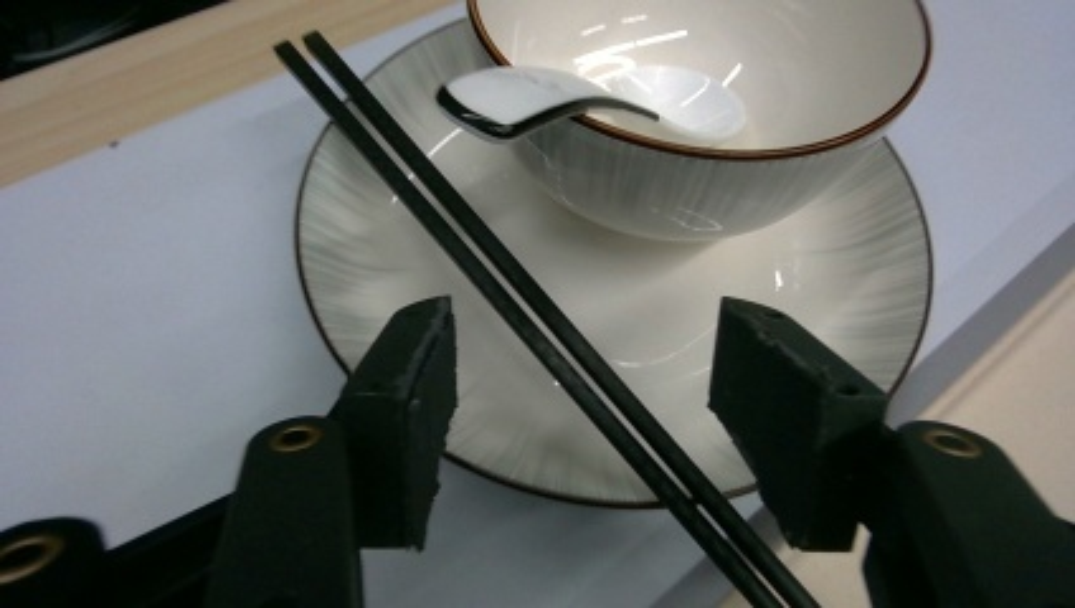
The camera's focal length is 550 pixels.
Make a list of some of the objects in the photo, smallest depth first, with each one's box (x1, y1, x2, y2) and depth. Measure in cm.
- white soup spoon: [436, 66, 745, 147], 9.3 cm
- white ceramic bowl: [469, 0, 930, 241], 16.2 cm
- white ceramic plate: [297, 23, 930, 504], 16.7 cm

